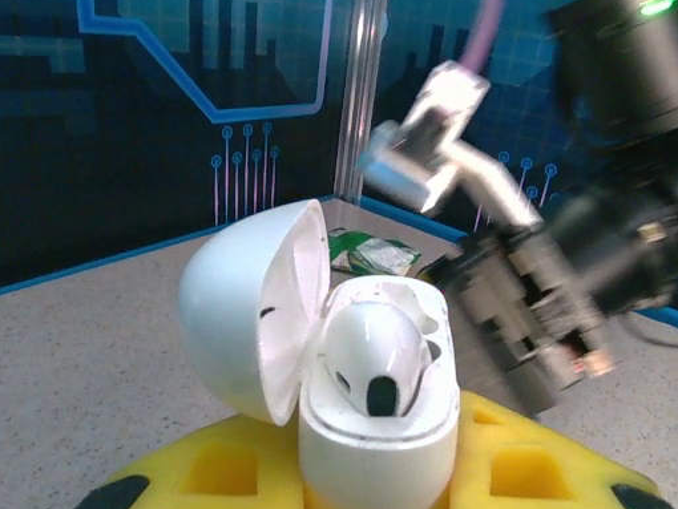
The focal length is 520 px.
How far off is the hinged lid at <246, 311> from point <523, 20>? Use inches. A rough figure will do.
30 in.
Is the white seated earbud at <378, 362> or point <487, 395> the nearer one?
The white seated earbud at <378, 362>.
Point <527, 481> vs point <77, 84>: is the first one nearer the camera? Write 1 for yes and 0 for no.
1
